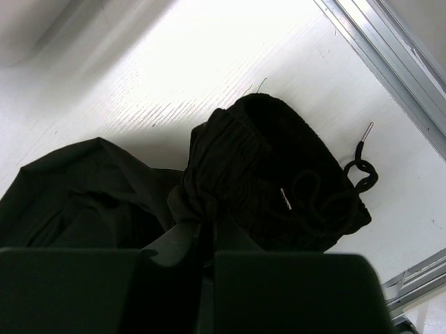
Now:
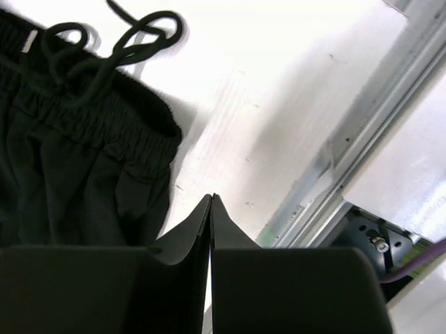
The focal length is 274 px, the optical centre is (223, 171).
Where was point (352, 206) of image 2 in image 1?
[405, 320]
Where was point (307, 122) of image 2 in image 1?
[399, 253]
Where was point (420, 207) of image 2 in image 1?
out of view
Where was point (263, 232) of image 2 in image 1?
hidden
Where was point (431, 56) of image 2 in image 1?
out of view
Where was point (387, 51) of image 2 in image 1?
out of view
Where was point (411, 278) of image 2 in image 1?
out of view
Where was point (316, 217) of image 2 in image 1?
hidden
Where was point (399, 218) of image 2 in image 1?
out of view
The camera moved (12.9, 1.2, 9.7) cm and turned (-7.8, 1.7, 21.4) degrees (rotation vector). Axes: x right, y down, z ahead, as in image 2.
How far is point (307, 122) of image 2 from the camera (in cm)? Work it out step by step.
Match in image 1: (399, 253)
Lens distortion: small
Without the rotation = (399, 253) rotated by (7.8, -1.7, -21.4) degrees = (396, 148)
Disparity in x = 396 - 307 = 89 px
Pixels from centre = 396 - 223 = 173 px
Depth = (focal length * move right - pixels from centre * move ahead) / disparity = (274 * 12.9 - 173 * 9.7) / 89 = (3534.6 - 1678.1) / 89 = 1856.5 / 89 = 20.9 cm
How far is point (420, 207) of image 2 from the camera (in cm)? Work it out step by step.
Match in image 1: out of view, so can't triangulate
Depth by eye ≈ 22.7 cm
